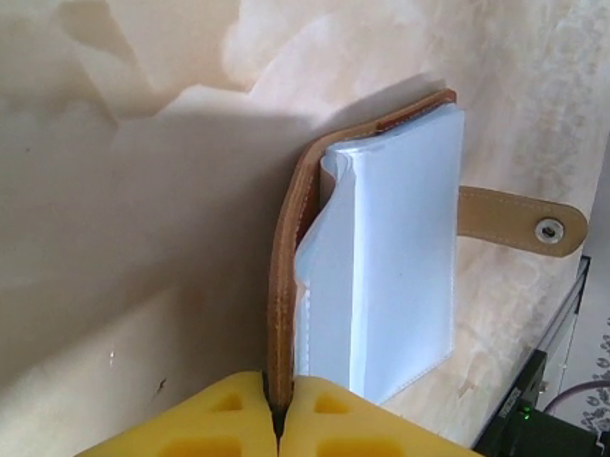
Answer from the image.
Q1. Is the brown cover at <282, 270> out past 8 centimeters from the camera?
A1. yep

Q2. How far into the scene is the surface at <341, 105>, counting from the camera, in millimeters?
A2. 150

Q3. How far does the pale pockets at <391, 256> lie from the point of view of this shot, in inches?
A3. 6.4

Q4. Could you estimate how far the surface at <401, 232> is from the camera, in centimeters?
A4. 16.5

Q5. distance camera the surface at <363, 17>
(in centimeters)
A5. 14.7

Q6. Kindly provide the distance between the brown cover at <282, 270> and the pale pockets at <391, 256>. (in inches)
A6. 2.4

